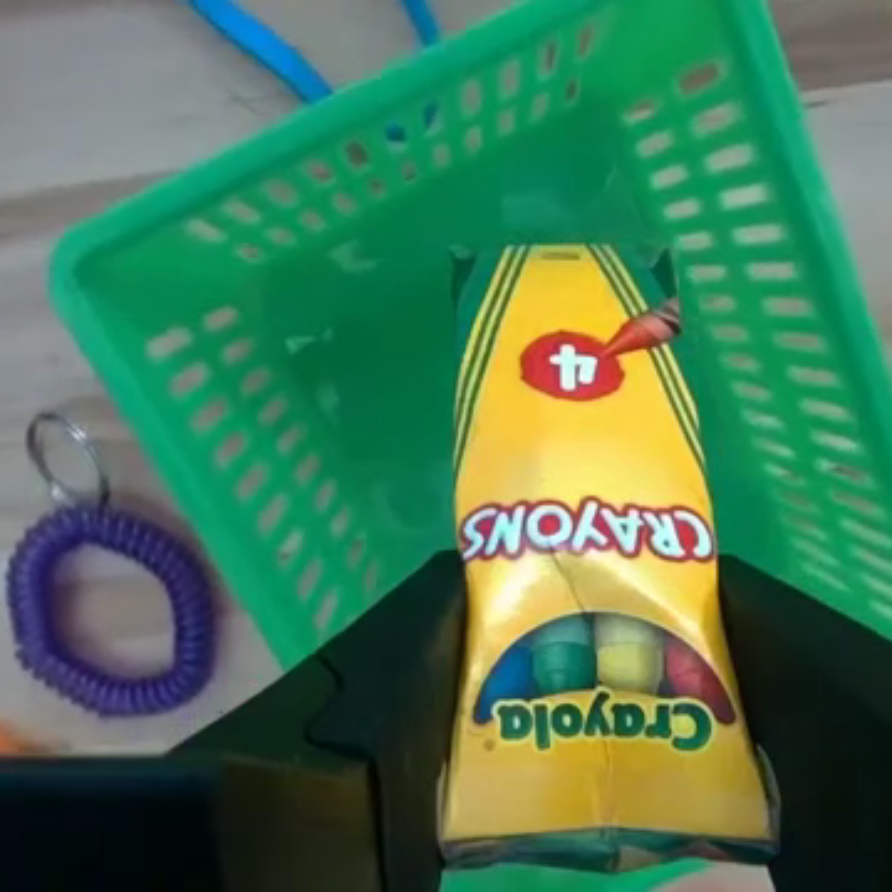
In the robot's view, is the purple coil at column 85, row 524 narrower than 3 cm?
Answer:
No
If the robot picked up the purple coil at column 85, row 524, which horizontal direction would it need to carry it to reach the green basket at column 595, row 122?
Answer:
Right
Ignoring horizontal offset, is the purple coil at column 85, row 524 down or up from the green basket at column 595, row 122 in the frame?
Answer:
Down
